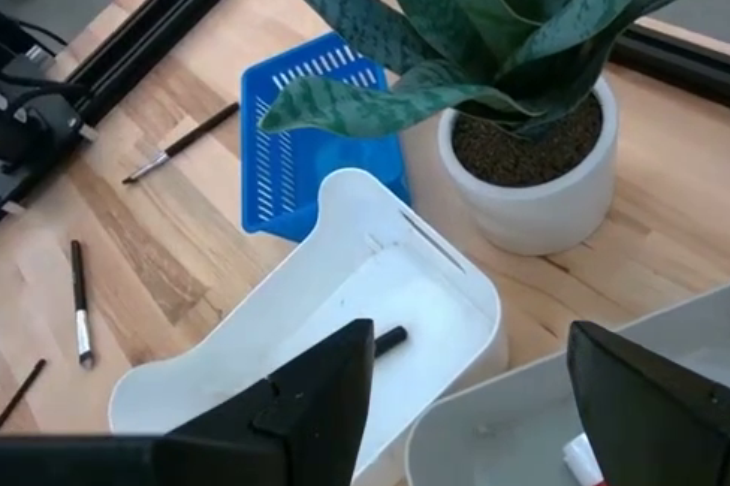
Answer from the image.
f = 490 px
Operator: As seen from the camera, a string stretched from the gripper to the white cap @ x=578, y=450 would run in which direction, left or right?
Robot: right
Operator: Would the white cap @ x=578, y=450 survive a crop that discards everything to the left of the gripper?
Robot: yes
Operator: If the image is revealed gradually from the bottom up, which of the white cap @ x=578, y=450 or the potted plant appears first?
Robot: the white cap
